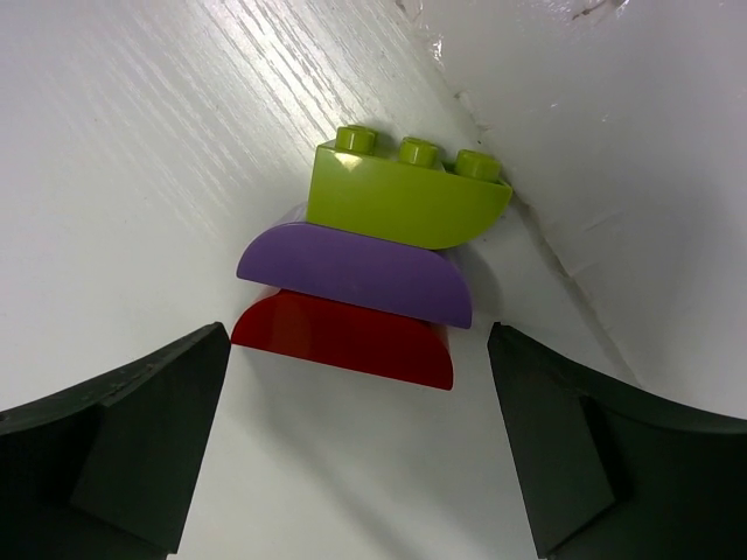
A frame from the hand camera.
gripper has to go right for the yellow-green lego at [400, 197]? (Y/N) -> Y
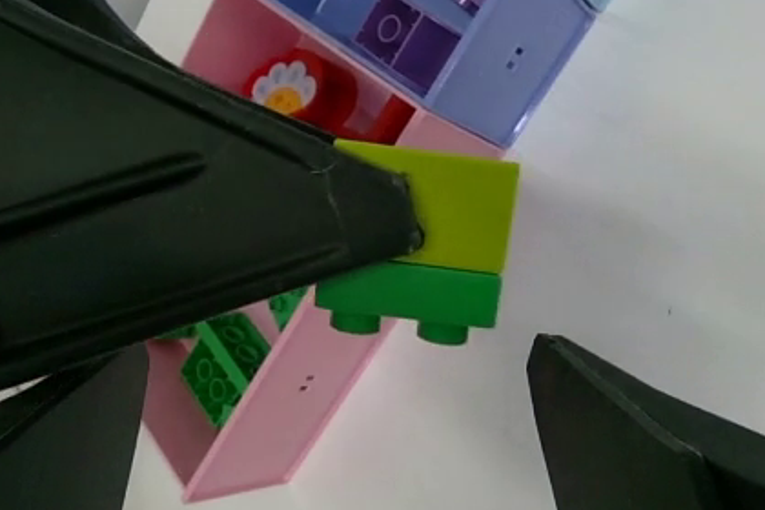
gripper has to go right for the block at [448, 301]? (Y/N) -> Y
